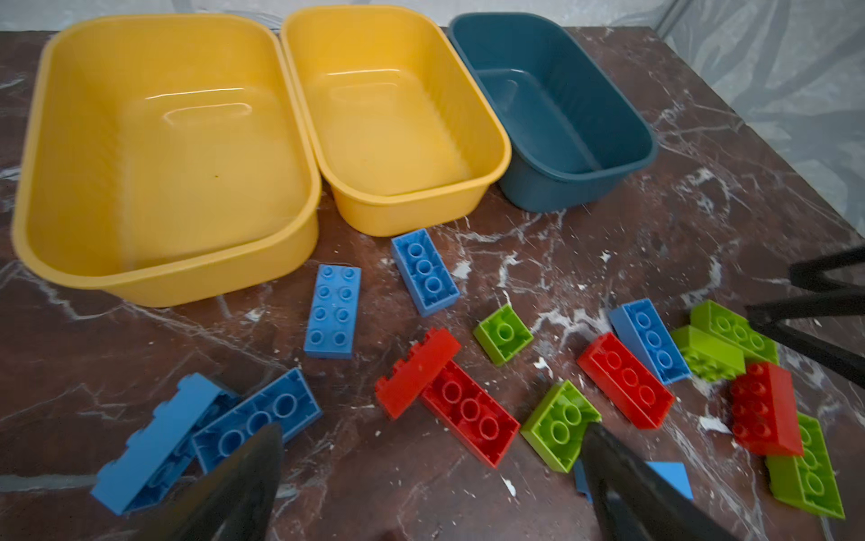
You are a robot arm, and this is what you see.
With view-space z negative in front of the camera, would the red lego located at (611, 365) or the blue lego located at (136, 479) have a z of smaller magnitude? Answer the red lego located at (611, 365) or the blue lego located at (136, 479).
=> the blue lego
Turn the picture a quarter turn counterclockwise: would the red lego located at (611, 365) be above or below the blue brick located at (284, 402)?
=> above
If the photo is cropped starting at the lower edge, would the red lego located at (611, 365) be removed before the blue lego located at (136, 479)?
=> no
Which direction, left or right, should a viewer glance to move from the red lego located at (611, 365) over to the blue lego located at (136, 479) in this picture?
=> left
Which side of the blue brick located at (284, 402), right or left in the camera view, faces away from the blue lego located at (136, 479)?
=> right
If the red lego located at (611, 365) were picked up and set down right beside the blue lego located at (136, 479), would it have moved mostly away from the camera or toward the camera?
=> toward the camera
